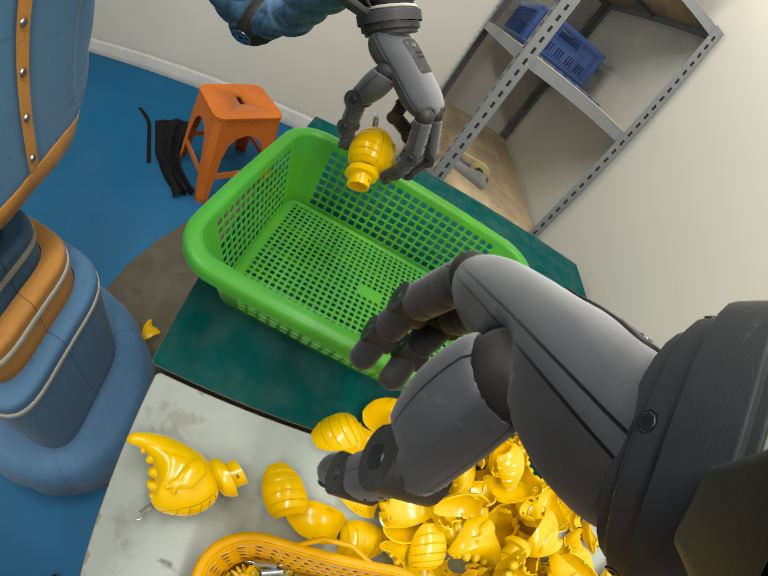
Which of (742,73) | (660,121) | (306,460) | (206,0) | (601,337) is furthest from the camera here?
(206,0)

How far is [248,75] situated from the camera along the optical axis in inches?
67.34

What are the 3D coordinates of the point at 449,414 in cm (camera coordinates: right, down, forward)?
(1.6, 3.0, 8.4)

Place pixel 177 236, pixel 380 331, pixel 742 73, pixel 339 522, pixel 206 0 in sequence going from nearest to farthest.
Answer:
pixel 380 331
pixel 339 522
pixel 742 73
pixel 177 236
pixel 206 0

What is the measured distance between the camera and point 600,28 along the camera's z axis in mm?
1159

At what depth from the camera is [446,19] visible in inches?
55.27

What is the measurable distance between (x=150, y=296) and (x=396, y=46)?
106.4 cm

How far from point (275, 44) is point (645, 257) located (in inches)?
74.35

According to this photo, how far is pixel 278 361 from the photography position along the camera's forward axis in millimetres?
363

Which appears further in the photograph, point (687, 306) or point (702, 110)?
point (702, 110)

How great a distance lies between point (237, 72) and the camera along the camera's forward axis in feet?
5.571

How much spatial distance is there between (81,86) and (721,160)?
114.6 centimetres

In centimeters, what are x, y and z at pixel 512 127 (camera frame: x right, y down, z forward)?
(65.9, -82.3, 169.0)

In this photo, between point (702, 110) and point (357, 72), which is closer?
point (702, 110)

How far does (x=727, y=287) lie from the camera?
0.473 meters

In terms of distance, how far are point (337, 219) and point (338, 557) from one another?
1.400 feet

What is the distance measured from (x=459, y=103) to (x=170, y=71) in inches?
66.76

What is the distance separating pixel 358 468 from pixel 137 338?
87.7cm

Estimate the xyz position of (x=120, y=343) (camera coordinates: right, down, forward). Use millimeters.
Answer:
(-621, 131, 709)

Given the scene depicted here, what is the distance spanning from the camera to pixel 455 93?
66.19 inches

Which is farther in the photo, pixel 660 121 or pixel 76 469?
pixel 660 121

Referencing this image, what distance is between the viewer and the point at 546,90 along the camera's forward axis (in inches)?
58.31

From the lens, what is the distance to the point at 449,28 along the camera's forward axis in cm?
143.5
